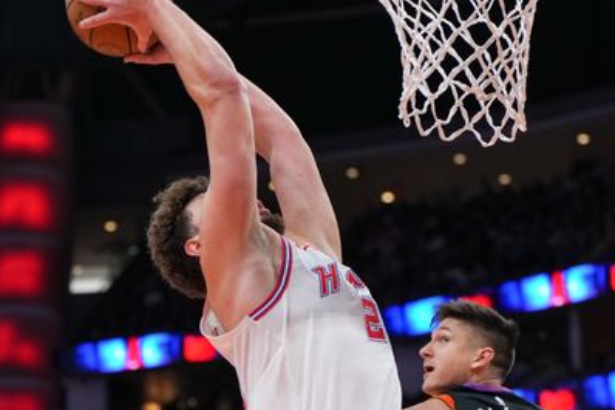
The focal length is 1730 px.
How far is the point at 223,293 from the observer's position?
4644mm

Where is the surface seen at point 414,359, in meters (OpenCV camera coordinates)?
(2.27, 3.27, 36.48)

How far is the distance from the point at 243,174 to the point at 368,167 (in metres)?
36.3

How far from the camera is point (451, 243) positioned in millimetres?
38382

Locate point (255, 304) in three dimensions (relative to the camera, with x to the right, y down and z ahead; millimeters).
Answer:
(-139, 266, 4645)

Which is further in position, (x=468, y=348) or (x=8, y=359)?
(x=8, y=359)

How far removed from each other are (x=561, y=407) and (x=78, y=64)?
41.7 feet

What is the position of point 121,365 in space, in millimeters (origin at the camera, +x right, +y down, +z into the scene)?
(-3987, 3443, 37074)

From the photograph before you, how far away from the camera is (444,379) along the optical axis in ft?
20.4

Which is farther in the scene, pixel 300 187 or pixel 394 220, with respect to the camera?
pixel 394 220

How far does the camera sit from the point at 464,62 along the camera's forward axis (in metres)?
7.83

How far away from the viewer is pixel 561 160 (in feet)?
132

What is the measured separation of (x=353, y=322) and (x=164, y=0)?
102cm

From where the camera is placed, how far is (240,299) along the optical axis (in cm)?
463

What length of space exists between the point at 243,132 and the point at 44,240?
3374 cm

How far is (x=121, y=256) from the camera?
4449 cm

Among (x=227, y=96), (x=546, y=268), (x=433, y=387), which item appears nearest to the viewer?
(x=227, y=96)

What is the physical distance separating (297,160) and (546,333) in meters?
32.6

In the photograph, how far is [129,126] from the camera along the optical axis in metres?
41.9

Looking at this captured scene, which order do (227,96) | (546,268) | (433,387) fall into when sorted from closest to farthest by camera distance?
(227,96), (433,387), (546,268)

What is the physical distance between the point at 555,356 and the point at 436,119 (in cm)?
2832

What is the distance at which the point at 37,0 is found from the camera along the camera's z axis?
3648 centimetres

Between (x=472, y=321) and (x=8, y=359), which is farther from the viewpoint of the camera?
(x=8, y=359)
